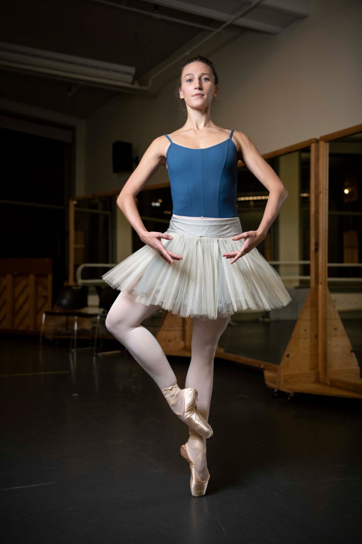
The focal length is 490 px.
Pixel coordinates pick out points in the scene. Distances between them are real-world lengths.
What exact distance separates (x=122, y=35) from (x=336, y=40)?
2.90 metres

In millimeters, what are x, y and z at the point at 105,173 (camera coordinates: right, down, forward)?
(-1219, -1589, 7914)

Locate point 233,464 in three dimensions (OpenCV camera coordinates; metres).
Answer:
(0.24, 0.87, 2.22)

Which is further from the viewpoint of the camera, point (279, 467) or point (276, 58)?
point (276, 58)

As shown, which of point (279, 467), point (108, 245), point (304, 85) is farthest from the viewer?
point (108, 245)

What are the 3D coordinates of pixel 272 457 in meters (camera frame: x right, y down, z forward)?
(0.43, 0.87, 2.30)

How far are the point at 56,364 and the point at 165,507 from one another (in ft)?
10.6

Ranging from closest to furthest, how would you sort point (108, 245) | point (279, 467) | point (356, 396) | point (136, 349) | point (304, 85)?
1. point (136, 349)
2. point (279, 467)
3. point (356, 396)
4. point (304, 85)
5. point (108, 245)

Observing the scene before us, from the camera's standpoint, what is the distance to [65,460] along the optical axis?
7.43 ft

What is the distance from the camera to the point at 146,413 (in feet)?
9.97

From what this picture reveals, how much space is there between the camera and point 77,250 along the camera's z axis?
651cm

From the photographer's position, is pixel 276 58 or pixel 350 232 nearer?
pixel 350 232

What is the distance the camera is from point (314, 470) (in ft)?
7.02

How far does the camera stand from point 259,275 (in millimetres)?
1720

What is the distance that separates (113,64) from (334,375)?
4645mm

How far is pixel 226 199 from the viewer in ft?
5.85

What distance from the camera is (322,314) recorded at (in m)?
3.55

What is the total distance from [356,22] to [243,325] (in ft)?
8.66

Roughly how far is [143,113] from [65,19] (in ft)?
5.64

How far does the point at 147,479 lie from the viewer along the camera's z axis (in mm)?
2033

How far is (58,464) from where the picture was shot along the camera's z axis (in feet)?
7.25

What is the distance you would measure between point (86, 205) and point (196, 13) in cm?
286
